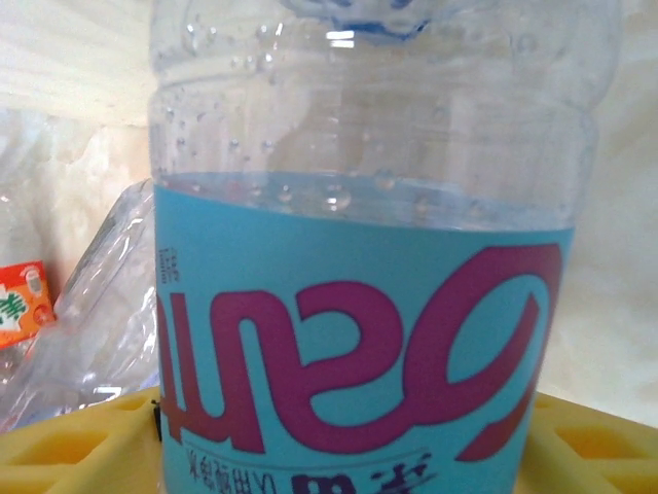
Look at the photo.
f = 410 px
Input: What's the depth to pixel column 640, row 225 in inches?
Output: Close to 4.3 inches.
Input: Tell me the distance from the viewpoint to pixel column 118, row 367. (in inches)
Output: About 6.4 inches from the camera.
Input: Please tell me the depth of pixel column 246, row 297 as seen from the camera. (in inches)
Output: That's 2.0 inches.
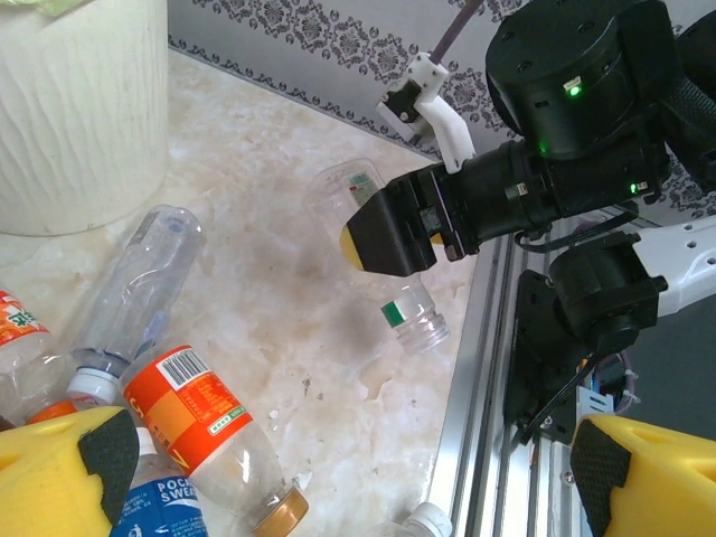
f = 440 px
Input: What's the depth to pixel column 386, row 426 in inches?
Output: Close to 15.2 inches.
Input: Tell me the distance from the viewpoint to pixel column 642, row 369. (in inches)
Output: About 19.4 inches from the camera.
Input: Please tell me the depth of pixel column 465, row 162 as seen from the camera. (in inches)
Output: That's 11.3 inches.
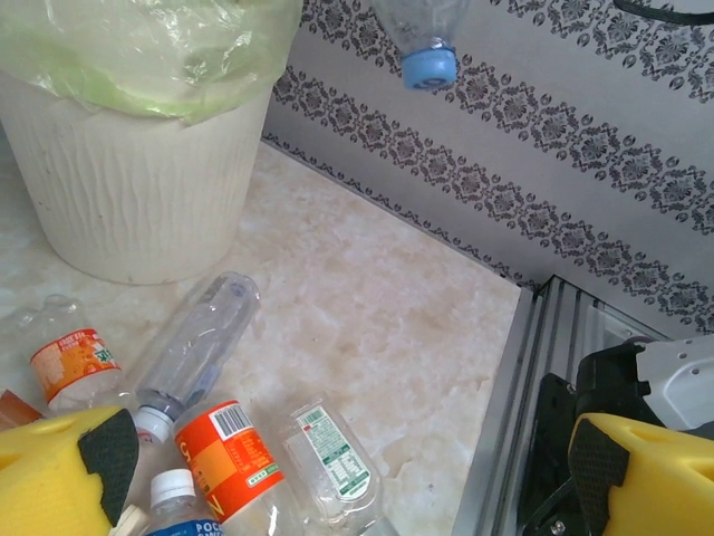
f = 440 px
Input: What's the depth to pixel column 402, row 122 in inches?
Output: Close to 27.3 inches.
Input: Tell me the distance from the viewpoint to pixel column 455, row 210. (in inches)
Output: About 28.9 inches from the camera.
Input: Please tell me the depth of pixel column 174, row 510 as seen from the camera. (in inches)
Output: That's 12.1 inches.
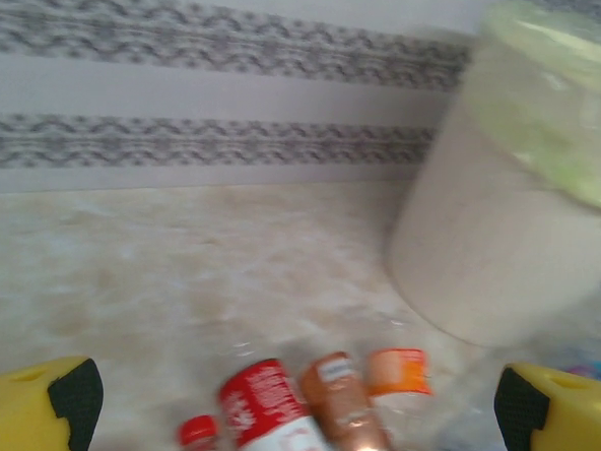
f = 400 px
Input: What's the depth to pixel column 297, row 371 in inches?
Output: Close to 15.6 inches.
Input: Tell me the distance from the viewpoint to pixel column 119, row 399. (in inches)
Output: About 13.2 inches from the camera.
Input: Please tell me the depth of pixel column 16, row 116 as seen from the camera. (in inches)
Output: That's 16.6 inches.
